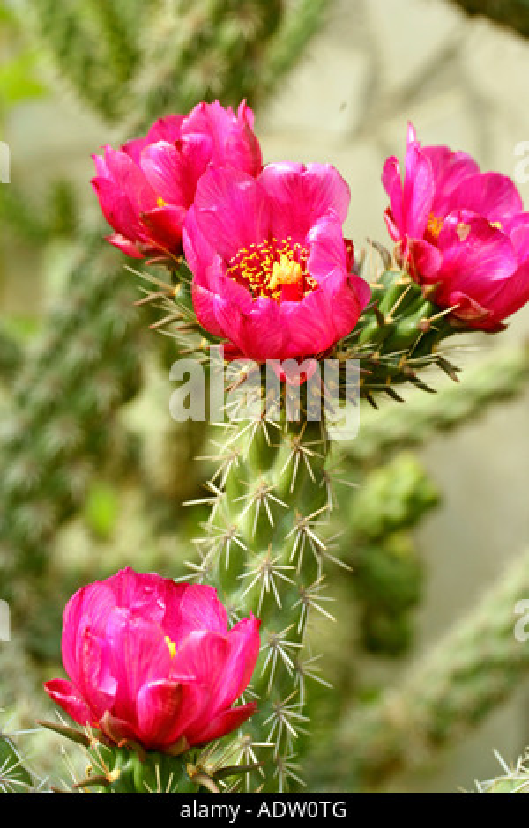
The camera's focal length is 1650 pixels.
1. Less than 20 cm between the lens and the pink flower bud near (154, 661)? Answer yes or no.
No
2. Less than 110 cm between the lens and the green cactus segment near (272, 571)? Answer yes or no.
Yes
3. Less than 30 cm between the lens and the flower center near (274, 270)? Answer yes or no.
No
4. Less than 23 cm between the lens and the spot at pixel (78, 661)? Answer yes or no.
No
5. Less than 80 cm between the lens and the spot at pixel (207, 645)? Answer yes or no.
Yes
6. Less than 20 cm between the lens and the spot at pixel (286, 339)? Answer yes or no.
No
